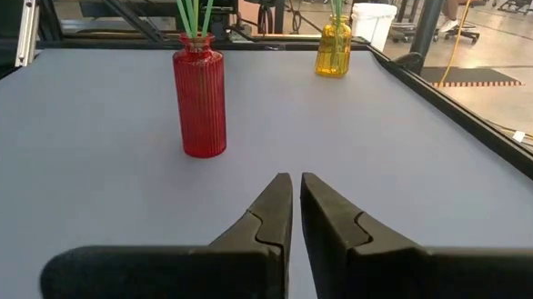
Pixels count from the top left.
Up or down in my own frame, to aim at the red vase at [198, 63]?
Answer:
Up
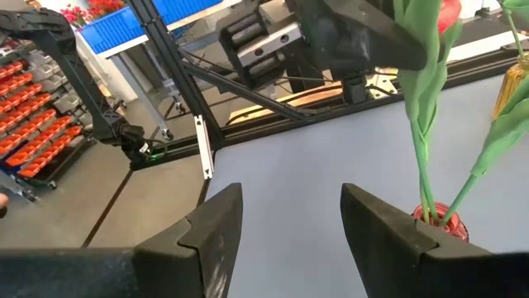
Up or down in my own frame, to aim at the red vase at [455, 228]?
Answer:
Down
